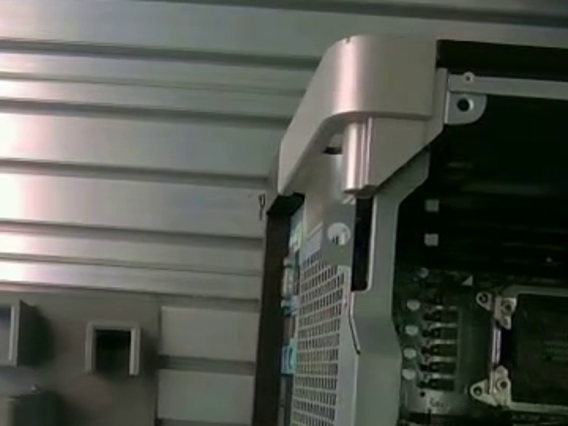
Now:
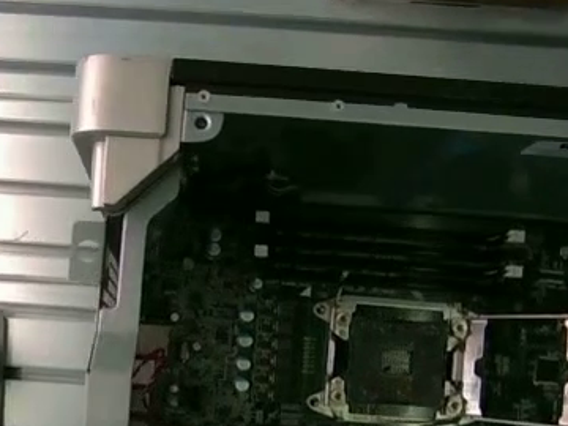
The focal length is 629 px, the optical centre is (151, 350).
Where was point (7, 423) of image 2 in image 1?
[160, 413]
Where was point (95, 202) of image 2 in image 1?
[349, 185]
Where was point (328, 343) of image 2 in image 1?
[493, 332]
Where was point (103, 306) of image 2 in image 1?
[354, 289]
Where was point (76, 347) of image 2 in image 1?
[232, 337]
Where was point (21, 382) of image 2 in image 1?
[173, 372]
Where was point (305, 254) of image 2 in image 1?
[468, 244]
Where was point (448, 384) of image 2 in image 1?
out of view
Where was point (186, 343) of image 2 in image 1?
hidden
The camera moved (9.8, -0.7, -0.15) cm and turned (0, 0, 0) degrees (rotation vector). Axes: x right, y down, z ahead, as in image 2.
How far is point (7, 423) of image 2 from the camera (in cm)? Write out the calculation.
In image 1: (160, 413)
Lens distortion: small
With the camera's turn undone = (160, 413) rotated by (0, 0, 0) degrees = (160, 413)
Parallax in x = 160 - 7 = 153 px
Pixels from centre = 160 - 151 = 9 px
Depth = (focal length * move right - pixels from centre * move ahead) / parallax = (629 * 9.8 - 9 * (-0.15)) / 153 = (6164.2 - (-1.35)) / 153 = 6165.55 / 153 = 40.3 cm
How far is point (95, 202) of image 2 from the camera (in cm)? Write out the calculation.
In image 1: (349, 185)
Lens distortion: small
With the camera's turn undone = (349, 185) rotated by (0, 0, 0) degrees = (349, 185)
Parallax in x = 349 - 95 = 254 px
Pixels from centre = 349 - 151 = 198 px
Depth = (focal length * move right - pixels from centre * move ahead) / parallax = (629 * 9.8 - 198 * (-0.15)) / 254 = (6164.2 - (-29.7)) / 254 = 6193.9 / 254 = 24.4 cm
